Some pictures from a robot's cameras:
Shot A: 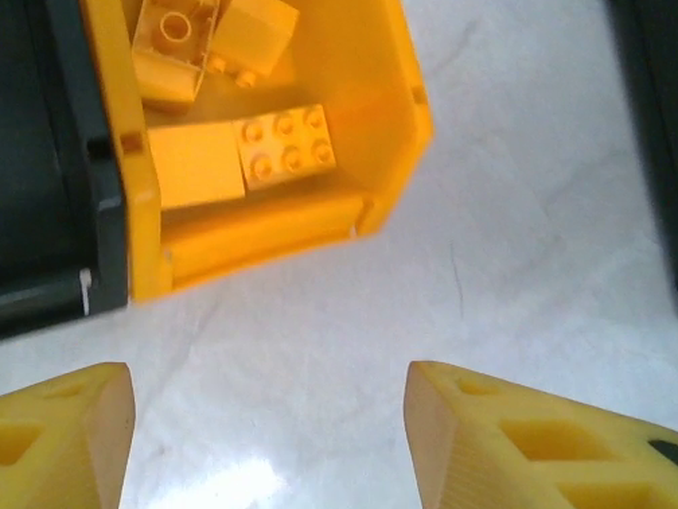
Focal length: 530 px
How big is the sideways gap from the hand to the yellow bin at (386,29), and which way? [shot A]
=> 2 in to the right.
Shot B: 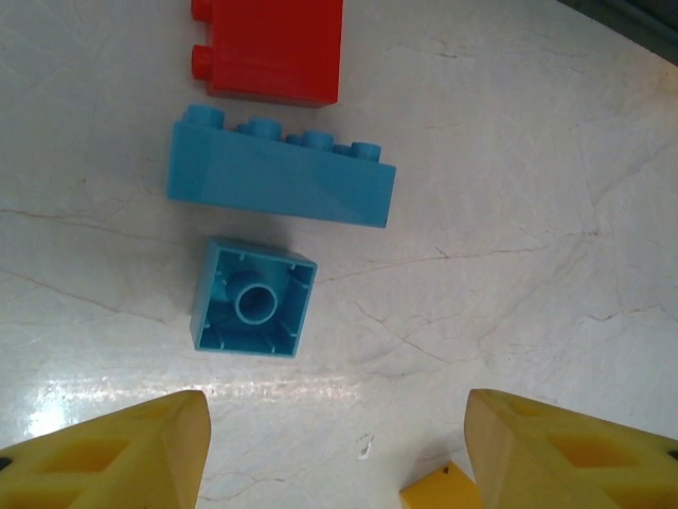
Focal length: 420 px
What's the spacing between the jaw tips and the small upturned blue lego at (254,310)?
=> Approximately 2 in.
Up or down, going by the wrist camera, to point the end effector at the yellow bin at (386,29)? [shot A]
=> Up.
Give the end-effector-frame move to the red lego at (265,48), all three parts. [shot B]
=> 1 in to the left; 3 in up; 3 in forward.
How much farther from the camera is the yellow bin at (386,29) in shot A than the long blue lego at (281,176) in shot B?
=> 4 in.
